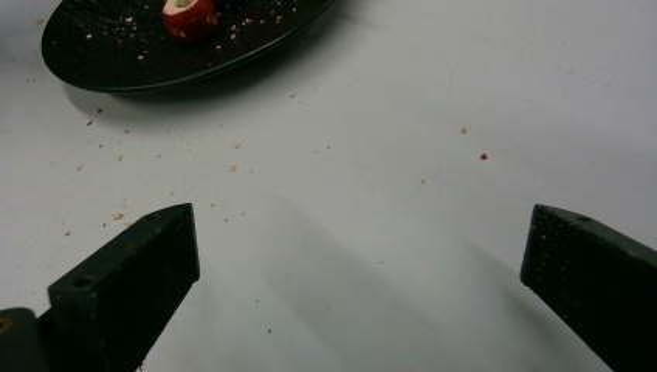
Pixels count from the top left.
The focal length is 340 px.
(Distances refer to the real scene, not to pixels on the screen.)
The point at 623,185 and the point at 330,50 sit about 0.146 metres from each other.
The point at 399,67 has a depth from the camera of 0.171 metres.
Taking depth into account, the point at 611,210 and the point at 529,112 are 0.049 metres apart.
